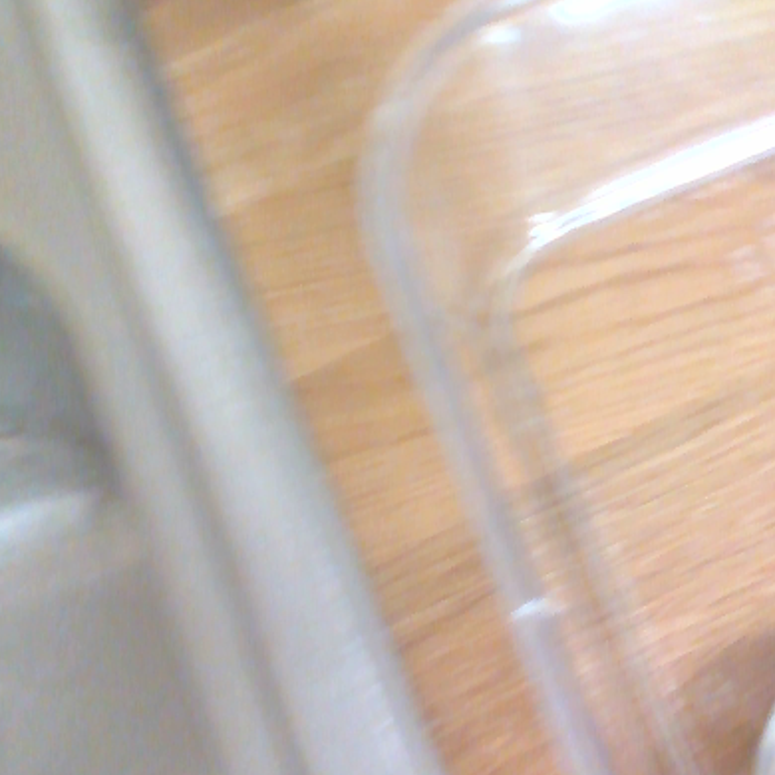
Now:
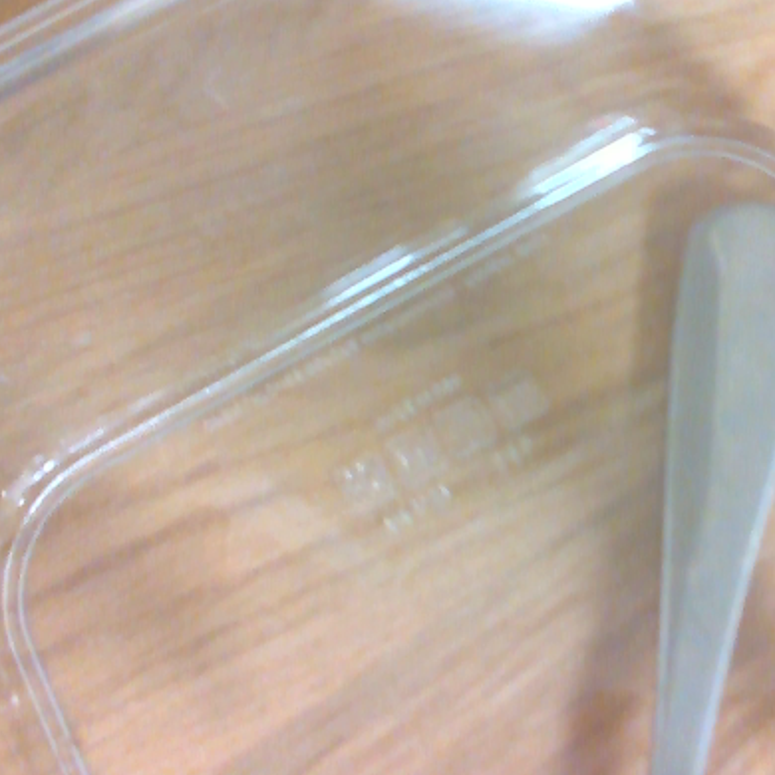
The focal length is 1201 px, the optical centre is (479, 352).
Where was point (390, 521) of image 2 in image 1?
[761, 290]
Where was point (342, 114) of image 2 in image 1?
[746, 27]
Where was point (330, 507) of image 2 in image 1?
[720, 277]
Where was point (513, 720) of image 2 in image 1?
out of view
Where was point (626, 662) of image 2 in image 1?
out of view
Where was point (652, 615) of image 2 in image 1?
out of view
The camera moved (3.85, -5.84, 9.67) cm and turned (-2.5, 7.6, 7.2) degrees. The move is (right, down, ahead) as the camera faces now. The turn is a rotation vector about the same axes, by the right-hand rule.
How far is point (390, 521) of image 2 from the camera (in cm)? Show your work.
Match in image 1: (761, 290)
Lens distortion: small
Corrected for the turn = (761, 290) rotated by (2.5, -7.6, -7.2) degrees = (585, 215)
Shift in y = 215 - 521 = -306 px
Pixels from centre = 215 - 352 = -137 px
Depth = (focal length × move down - pixels from centre × move ahead) / shift = (1201 × (-5.84) - (-137) × 9.67) / (-306) = (-7013.84 - (-1324.79)) / (-306) = -5689.05 / (-306) = 18.6 cm
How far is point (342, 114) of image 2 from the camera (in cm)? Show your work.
Match in image 1: (746, 27)
Lens distortion: small
Corrected for the turn = (746, 27) rotated by (2.5, -7.6, -7.2) degrees = (540, -44)
Shift in x = 540 - 342 = 198 px
Pixels from centre = 540 - 479 = 61 px
Depth = (focal length × move right - pixels from centre × move ahead) / shift = (1201 × 3.85 - 61 × 9.67) / 198 = (4623.85 - 589.87) / 198 = 4033.98 / 198 = 20.4 cm
